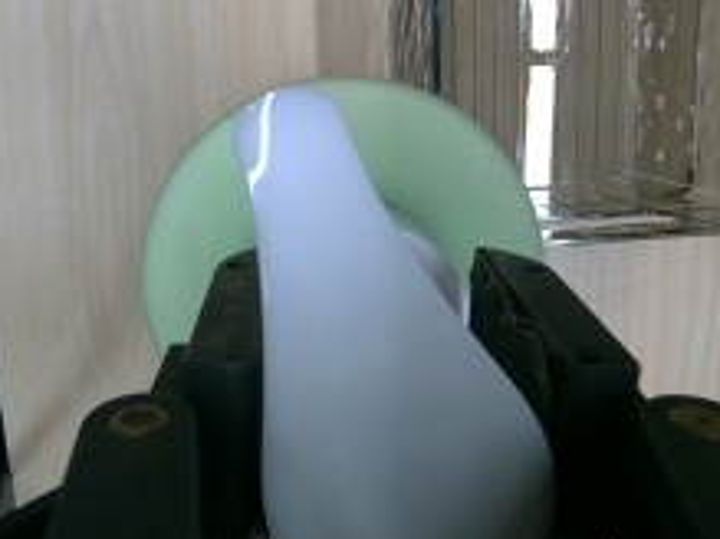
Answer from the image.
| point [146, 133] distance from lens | 33 cm |
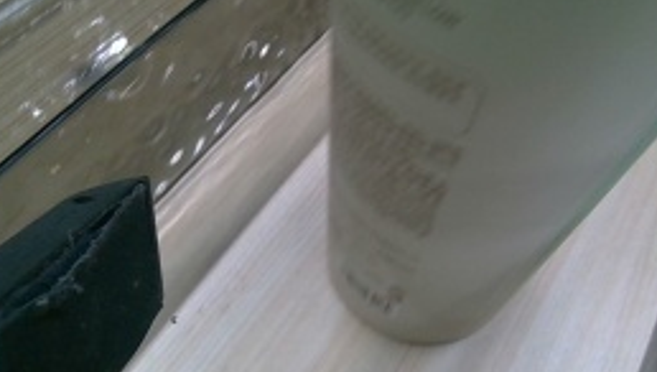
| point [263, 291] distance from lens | 22 cm |
